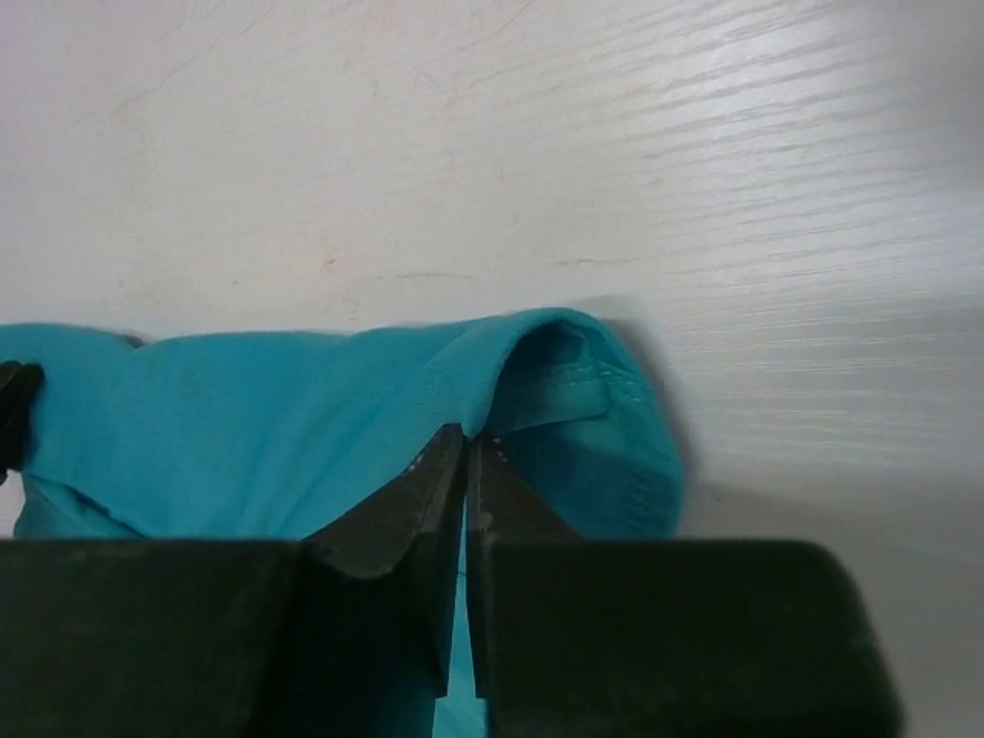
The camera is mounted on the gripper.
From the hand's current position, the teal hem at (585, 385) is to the right.
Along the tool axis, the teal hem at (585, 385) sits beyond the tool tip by 1 centimeter.
